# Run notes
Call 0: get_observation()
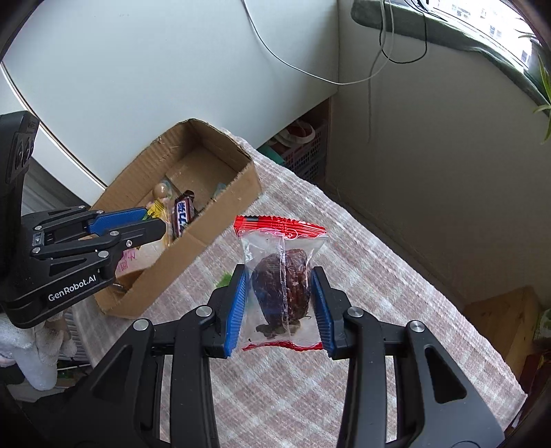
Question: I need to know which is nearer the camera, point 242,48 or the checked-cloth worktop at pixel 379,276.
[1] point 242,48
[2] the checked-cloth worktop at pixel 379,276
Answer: [2] the checked-cloth worktop at pixel 379,276

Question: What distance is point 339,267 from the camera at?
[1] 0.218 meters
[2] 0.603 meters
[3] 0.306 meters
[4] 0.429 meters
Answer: [1] 0.218 meters

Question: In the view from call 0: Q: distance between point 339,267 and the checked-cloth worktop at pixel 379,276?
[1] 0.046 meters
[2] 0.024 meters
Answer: [1] 0.046 meters

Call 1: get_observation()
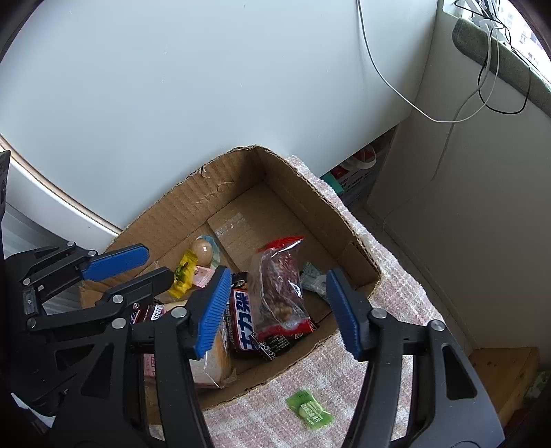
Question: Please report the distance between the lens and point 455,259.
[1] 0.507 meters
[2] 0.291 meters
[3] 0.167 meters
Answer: [1] 0.507 meters

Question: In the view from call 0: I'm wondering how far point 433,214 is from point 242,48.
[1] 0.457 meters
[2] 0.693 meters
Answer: [2] 0.693 meters

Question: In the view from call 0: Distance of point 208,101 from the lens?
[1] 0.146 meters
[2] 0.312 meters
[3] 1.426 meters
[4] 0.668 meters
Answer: [2] 0.312 meters

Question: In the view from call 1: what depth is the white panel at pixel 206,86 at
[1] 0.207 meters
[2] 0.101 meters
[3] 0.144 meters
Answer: [3] 0.144 meters

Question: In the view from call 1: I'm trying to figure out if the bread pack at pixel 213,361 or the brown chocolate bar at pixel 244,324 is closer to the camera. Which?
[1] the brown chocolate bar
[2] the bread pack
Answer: [2] the bread pack

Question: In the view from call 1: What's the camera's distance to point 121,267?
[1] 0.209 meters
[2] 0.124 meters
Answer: [2] 0.124 meters

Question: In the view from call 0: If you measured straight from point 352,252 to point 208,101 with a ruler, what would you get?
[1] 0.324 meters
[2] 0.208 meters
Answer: [1] 0.324 meters

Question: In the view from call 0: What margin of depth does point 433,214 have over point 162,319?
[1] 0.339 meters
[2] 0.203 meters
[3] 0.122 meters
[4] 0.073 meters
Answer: [1] 0.339 meters

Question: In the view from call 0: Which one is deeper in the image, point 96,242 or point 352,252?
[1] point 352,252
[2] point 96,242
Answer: [1] point 352,252

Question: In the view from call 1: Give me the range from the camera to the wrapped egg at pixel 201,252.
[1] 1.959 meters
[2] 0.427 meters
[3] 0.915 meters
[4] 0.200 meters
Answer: [4] 0.200 meters

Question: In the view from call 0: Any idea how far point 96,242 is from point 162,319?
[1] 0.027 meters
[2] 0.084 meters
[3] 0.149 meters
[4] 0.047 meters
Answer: [3] 0.149 meters

